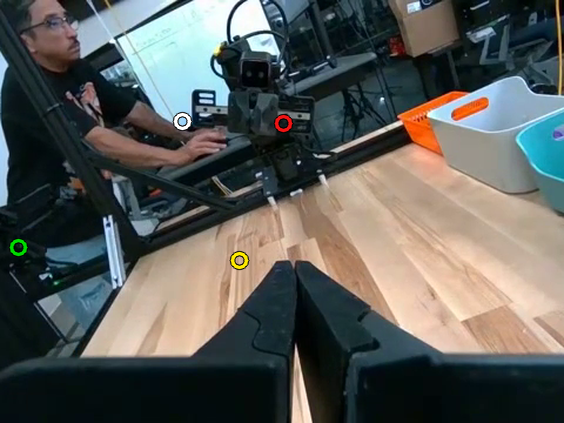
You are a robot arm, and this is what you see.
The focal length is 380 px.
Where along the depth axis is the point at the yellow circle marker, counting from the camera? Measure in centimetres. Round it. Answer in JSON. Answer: {"result_cm": 58}
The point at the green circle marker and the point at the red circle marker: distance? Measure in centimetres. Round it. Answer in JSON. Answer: {"result_cm": 62}
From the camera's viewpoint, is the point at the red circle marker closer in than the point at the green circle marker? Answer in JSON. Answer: {"result": true}
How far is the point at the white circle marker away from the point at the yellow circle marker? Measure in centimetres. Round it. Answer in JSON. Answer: {"result_cm": 282}
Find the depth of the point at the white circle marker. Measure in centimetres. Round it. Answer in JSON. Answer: {"result_cm": 316}
